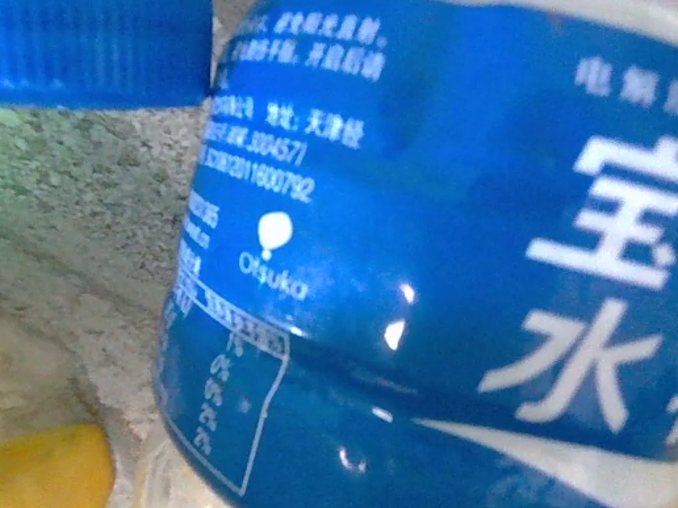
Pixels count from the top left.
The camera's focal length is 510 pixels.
Give me the range from the camera to the spot at (x=426, y=155). Report lengths in cm.
Answer:
4.7 centimetres
the blue-labelled bottle near (x=442, y=302) vs the spot at (x=58, y=479), which is further away
Answer:
the spot at (x=58, y=479)
i need the depth for the spot at (x=618, y=272)
Report lengths in cm.
Answer:
4.7 centimetres
Is the spot at (x=70, y=278) located more distant from the camera compared to the spot at (x=330, y=395)? Answer yes or no.
Answer:
yes
Guess how far the spot at (x=33, y=150) is from the lens. Report lengths in cm.
Answer:
7.6 centimetres
